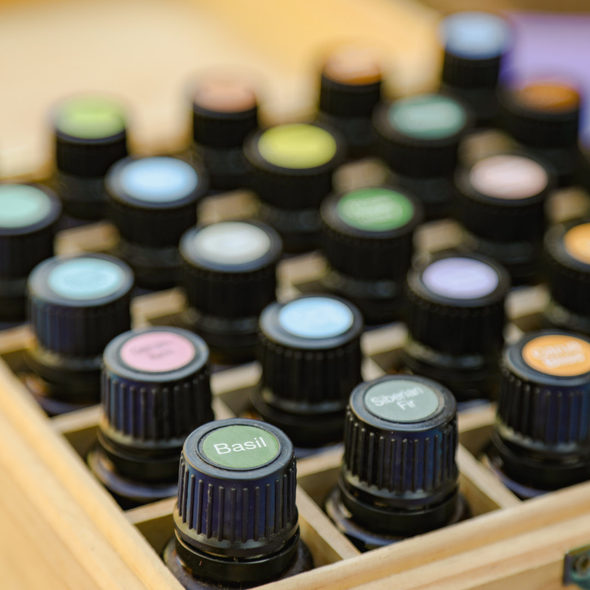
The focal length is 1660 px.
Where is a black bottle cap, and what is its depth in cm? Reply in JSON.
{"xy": [237, 501], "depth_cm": 28.5}
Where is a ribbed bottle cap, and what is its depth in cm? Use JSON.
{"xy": [400, 454], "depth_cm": 29.9}
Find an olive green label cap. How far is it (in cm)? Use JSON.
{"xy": [402, 400], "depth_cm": 30.7}
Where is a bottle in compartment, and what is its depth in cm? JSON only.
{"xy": [149, 412], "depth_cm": 31.3}
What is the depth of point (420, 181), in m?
0.419
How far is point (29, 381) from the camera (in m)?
0.357
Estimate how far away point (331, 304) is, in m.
0.339
